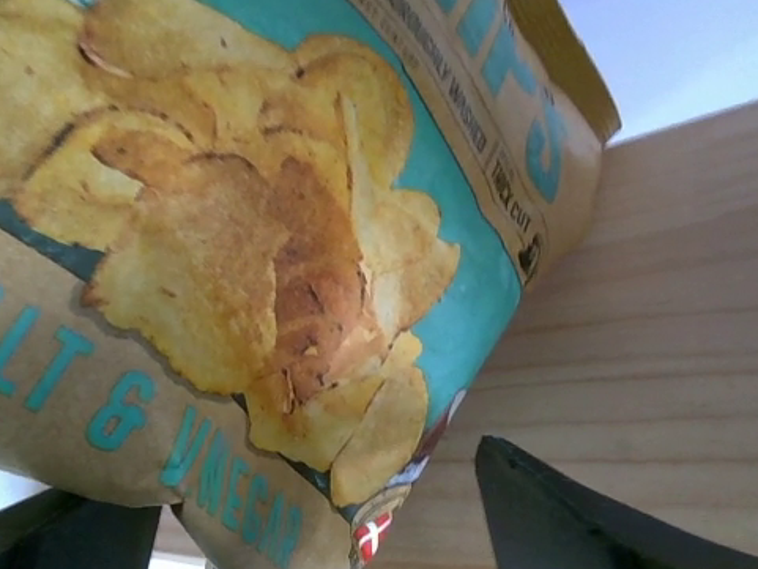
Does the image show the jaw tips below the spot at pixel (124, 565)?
no
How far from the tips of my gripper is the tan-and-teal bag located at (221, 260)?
5.8 centimeters
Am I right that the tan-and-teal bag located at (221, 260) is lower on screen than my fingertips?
no
